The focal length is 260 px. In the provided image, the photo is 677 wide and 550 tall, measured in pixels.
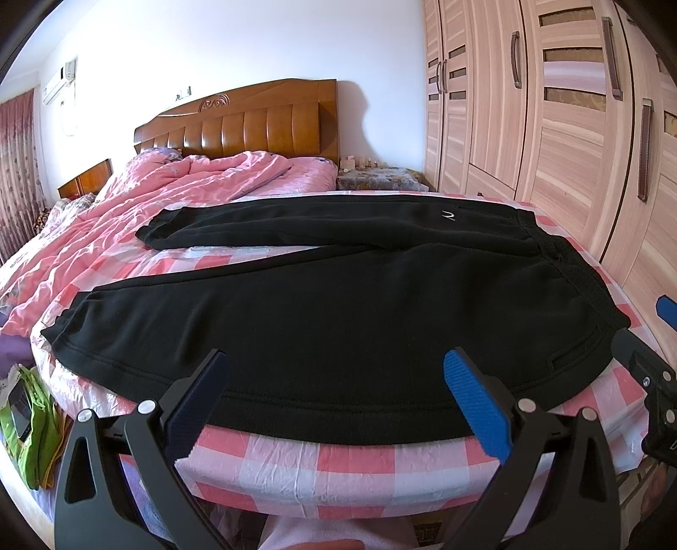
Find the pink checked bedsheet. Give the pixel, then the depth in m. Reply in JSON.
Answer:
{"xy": [322, 470], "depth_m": 0.153}

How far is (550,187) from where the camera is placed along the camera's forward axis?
488mm

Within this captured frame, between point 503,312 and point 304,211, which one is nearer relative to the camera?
point 503,312

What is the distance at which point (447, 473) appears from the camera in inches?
5.56

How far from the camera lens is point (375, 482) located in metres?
0.14

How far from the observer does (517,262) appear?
317 mm

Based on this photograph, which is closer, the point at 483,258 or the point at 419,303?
the point at 419,303

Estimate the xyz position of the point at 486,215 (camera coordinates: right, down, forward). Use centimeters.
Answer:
(30.0, -12.9, 45.4)

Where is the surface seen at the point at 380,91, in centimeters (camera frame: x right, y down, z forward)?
(29.4, -129.5, 145.3)

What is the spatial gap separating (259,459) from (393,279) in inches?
9.51

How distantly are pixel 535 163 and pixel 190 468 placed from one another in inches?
36.51

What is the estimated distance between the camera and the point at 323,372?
0.719 ft

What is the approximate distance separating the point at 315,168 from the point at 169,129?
1403 mm

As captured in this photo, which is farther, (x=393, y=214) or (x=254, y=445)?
(x=393, y=214)

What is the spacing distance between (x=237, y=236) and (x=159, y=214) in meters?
0.34

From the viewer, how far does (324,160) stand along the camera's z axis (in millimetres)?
1491

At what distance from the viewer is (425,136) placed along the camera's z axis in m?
1.61

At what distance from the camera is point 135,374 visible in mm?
205
